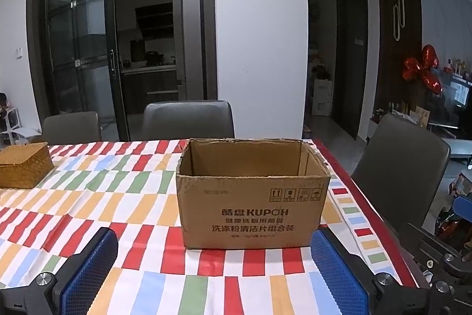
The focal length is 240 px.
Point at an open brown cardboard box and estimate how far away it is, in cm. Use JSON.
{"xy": [251, 196], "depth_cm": 34.1}
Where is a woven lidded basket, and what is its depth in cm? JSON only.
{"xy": [20, 164], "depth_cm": 54.5}
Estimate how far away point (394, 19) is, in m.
1.604
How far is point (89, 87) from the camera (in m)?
1.661
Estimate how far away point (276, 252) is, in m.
0.390
